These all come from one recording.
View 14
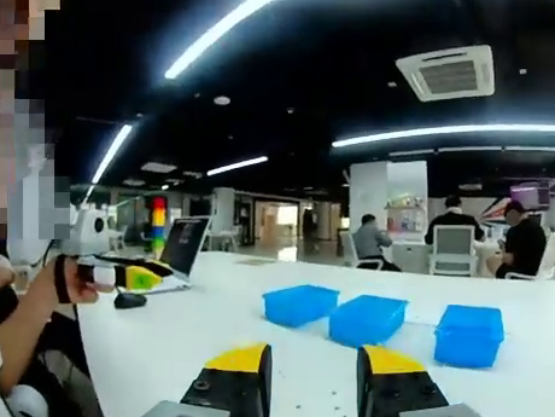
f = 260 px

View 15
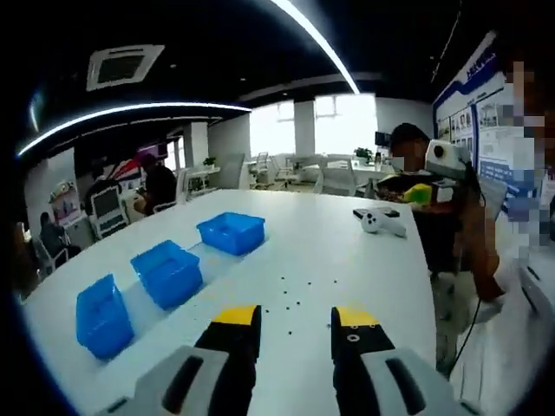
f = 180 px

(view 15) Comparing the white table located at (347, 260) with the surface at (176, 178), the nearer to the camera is the white table located at (347, 260).
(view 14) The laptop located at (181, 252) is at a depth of 94 cm.
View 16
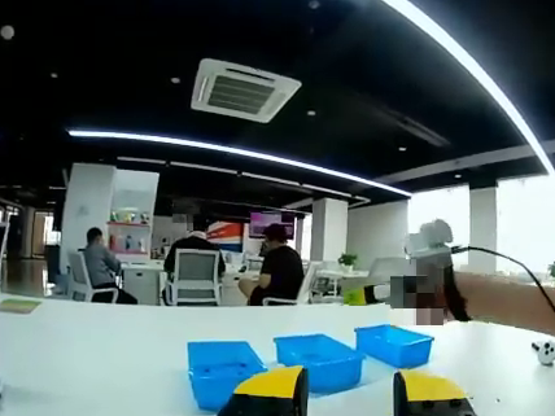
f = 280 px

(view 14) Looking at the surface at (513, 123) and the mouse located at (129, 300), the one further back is the surface at (513, 123).
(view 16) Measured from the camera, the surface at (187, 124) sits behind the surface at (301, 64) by 113 cm.
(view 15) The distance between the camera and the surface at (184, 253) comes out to 34 cm.
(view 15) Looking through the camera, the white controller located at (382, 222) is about 47 cm away.
